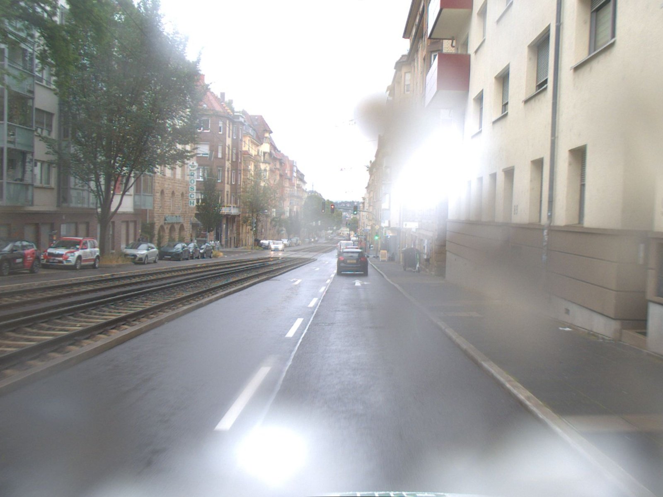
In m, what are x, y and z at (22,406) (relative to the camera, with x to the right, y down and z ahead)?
(-2.96, 1.44, 6.55)

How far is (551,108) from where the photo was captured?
14332mm

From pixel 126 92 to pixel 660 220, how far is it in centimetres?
3337

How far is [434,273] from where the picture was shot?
35.1 meters

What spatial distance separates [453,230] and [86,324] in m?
18.1

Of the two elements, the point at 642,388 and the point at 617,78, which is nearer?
the point at 642,388

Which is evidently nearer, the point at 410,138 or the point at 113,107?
the point at 113,107

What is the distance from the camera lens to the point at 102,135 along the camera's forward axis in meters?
36.1

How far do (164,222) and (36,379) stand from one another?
6024cm

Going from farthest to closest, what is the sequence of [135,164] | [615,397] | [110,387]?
[135,164]
[110,387]
[615,397]

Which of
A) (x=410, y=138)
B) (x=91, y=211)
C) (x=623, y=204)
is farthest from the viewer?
(x=410, y=138)

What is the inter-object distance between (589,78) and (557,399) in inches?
293

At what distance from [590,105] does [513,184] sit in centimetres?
676

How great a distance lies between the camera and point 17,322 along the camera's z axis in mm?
12249

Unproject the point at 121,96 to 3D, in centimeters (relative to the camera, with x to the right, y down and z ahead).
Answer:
(-1169, -807, 3775)

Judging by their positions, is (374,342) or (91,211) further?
(91,211)

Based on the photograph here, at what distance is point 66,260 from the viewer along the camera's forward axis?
33.9m

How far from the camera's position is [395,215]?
70.7 m

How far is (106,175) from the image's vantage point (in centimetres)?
4149

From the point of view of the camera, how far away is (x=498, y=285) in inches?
751

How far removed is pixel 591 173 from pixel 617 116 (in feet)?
4.24

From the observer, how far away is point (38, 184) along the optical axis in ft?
132

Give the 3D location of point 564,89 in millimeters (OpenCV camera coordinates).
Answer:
(4749, -3094, 13450)
